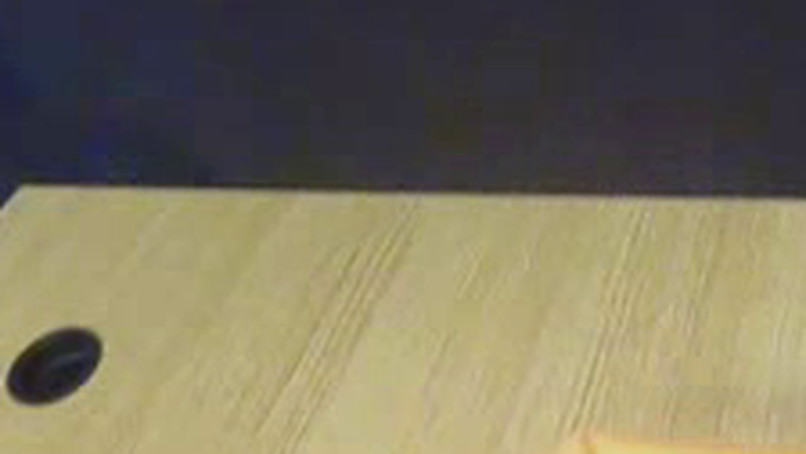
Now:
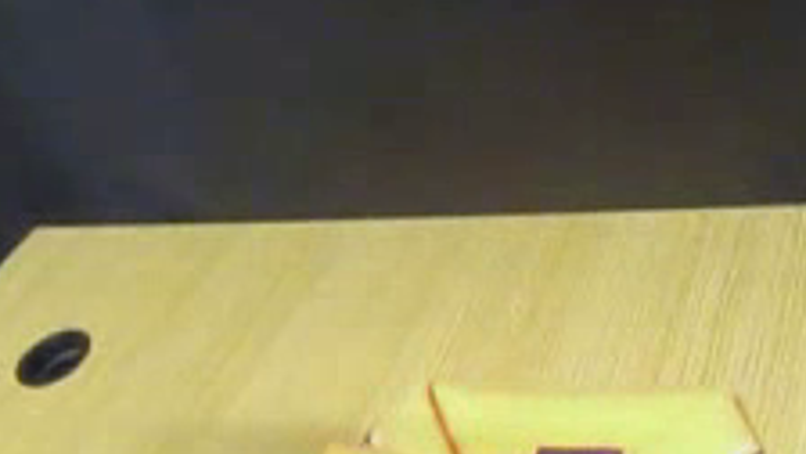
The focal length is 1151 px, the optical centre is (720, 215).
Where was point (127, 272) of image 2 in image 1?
[143, 251]
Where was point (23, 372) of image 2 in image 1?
[17, 383]
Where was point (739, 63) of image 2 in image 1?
out of view
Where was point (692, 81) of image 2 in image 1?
out of view
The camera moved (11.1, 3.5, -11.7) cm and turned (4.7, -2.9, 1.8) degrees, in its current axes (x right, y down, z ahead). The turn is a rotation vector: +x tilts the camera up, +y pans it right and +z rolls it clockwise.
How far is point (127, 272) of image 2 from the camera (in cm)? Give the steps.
In image 1: (143, 251)
Lens distortion: too large to triangulate
Estimated depth ≈ 67.9 cm
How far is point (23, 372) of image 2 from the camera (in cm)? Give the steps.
In image 1: (17, 383)
Lens distortion: too large to triangulate
Estimated depth ≈ 59.8 cm
